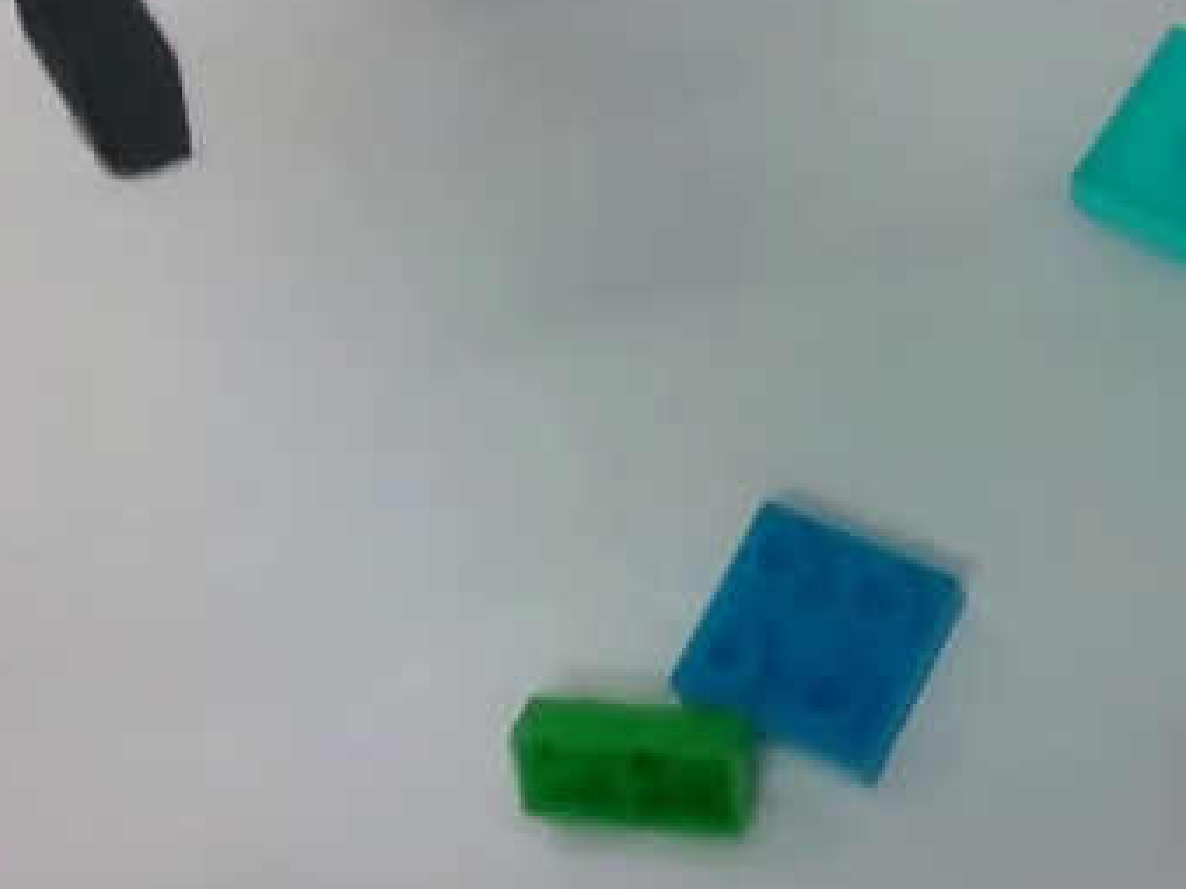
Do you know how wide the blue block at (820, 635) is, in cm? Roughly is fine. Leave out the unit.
3
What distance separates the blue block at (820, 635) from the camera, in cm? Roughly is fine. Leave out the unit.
29
